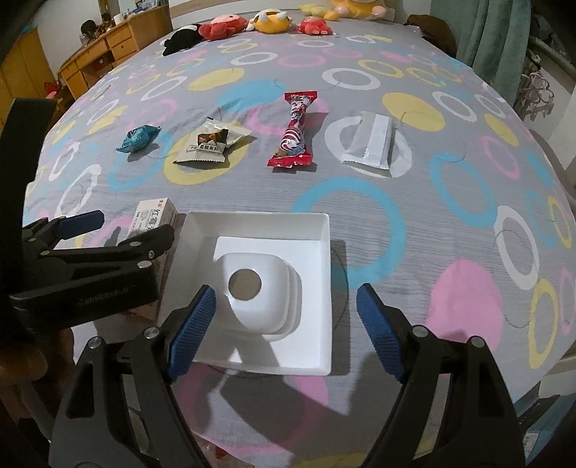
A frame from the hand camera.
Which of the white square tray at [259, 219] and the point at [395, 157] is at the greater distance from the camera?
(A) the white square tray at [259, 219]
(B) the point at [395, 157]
B
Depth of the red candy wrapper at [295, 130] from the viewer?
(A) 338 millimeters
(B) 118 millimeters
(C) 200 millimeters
C
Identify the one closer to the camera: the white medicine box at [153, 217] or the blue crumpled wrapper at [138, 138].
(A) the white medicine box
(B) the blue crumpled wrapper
A
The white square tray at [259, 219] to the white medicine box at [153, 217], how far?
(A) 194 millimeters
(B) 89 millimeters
B
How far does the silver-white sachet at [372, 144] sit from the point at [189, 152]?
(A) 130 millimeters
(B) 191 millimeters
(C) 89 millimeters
B
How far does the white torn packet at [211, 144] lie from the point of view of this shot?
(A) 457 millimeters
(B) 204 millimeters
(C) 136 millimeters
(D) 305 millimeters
B
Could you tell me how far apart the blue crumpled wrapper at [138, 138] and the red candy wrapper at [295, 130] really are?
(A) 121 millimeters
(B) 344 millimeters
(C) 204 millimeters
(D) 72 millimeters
C
